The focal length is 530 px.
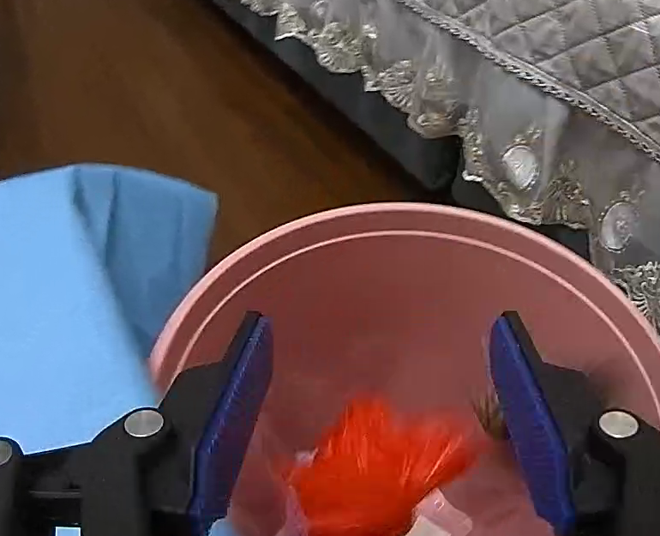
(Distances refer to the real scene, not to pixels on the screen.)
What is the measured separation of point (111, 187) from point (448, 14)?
0.352 meters

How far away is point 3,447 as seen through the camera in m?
0.072

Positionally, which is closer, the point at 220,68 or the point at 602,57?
the point at 602,57

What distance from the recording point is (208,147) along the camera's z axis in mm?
757

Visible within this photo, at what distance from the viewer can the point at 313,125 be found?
79.8 cm

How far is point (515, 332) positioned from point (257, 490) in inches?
11.08

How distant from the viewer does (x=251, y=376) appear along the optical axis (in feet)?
0.346

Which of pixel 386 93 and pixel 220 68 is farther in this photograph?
pixel 220 68

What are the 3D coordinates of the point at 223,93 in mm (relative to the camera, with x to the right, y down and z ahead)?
(-186, -290, 852)

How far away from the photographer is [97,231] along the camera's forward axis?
254 mm

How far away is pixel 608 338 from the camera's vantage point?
256 millimetres

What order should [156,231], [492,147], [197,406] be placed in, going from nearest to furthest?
[197,406] < [156,231] < [492,147]

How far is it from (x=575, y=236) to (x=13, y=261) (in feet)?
1.501

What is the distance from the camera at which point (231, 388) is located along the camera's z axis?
0.308ft

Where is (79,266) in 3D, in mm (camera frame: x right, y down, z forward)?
(-105, 2, 204)

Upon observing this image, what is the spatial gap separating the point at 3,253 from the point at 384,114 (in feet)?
1.669

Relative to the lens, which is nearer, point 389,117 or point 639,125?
point 639,125

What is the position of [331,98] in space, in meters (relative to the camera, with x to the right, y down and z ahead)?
(0.000, -0.240, 0.725)

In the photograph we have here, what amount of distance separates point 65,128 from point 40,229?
0.669 metres

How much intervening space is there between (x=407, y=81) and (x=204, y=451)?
1.741 feet

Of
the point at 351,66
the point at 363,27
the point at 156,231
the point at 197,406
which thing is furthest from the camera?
the point at 351,66

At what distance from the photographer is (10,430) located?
0.507 ft

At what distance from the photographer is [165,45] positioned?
96.7 centimetres
